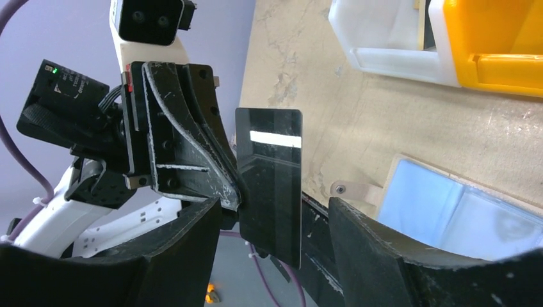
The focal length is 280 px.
how far away is pixel (x=249, y=155) from the camera in this shot
6.4 in
how far away is pixel (x=207, y=56) from the camera in this shot
26.0 in
how far away is pixel (x=226, y=81) from the camera in this shot
27.5 in
